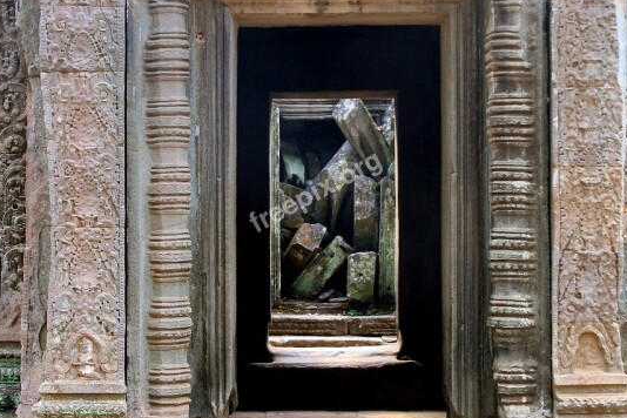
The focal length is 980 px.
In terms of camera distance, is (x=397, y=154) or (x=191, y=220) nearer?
(x=191, y=220)

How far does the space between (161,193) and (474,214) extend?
1528 mm

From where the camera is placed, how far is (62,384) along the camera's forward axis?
14.4 feet

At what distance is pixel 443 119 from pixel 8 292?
2799 millimetres

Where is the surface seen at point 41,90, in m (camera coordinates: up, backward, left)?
(0.54, -4.56, 1.25)

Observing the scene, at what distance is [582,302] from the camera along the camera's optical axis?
4.44m

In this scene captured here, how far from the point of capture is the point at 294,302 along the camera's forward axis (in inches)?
587

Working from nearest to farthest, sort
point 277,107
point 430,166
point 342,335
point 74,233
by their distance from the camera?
point 74,233
point 430,166
point 342,335
point 277,107

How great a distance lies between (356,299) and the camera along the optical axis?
14.6m

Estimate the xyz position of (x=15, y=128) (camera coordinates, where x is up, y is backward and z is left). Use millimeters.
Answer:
(474, -5841, 1756)

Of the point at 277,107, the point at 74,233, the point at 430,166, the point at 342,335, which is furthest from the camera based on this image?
the point at 277,107

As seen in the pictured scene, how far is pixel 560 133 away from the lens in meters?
4.43

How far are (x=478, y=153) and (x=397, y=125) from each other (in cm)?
314

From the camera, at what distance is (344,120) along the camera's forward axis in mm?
15537

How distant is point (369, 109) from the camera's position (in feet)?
51.3

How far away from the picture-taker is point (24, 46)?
4.82 metres

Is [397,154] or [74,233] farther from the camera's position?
[397,154]

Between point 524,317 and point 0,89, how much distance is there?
3381 mm

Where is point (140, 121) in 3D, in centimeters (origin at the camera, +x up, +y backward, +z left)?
(40, -454, 80)

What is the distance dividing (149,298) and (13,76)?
2.09 m

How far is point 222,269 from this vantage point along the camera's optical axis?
4868mm

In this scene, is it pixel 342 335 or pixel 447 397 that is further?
pixel 342 335

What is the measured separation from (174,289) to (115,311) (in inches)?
11.7
